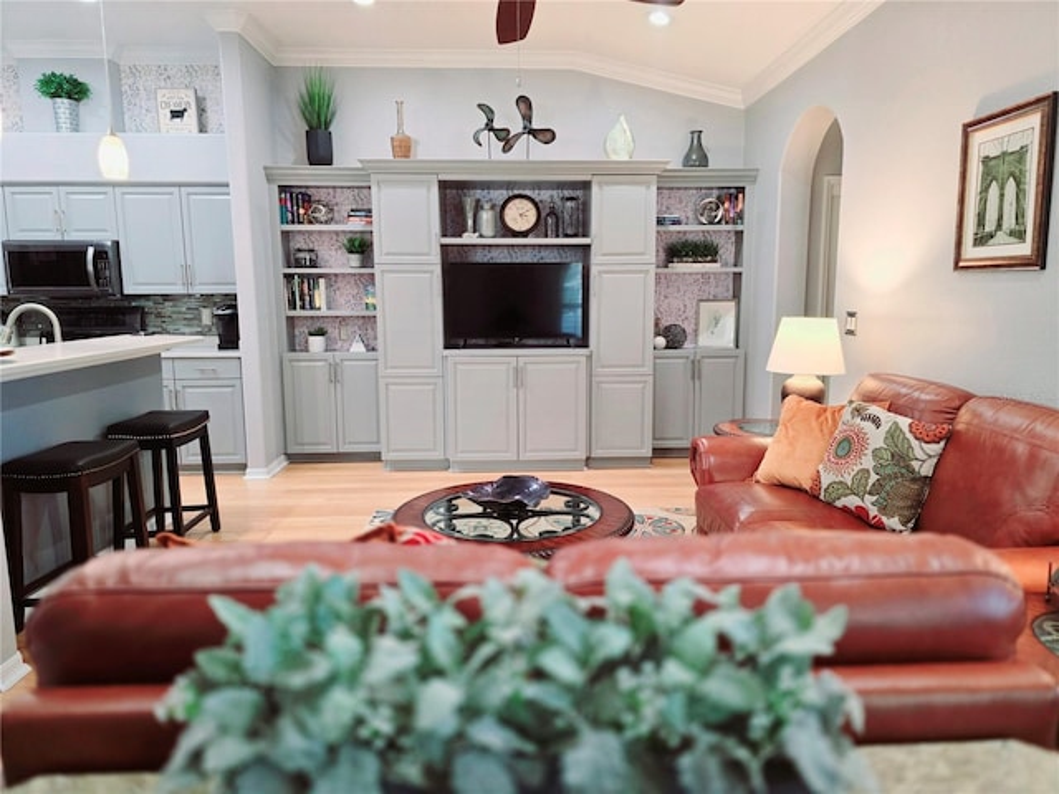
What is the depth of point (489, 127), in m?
4.602
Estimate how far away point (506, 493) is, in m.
2.773
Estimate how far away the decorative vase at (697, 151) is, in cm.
522.3
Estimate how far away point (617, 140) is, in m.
4.969
